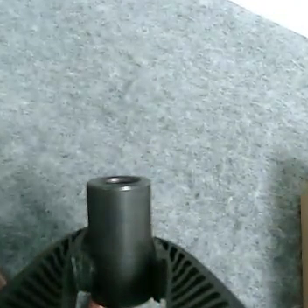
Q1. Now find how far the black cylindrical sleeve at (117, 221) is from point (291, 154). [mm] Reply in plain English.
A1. About 196 mm apart.

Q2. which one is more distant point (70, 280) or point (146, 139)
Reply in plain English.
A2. Point (146, 139) is deeper.

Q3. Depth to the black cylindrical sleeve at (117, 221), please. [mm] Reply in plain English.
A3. 110 mm from the camera.

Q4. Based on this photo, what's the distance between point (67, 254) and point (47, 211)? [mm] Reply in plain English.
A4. My estimate is 89 mm.

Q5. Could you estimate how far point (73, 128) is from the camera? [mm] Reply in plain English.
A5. About 234 mm from the camera.

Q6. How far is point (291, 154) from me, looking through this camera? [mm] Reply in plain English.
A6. Its depth is about 275 mm.

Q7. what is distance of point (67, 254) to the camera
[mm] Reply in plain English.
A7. Depth: 110 mm.

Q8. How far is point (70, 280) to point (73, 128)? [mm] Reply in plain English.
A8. roughly 143 mm

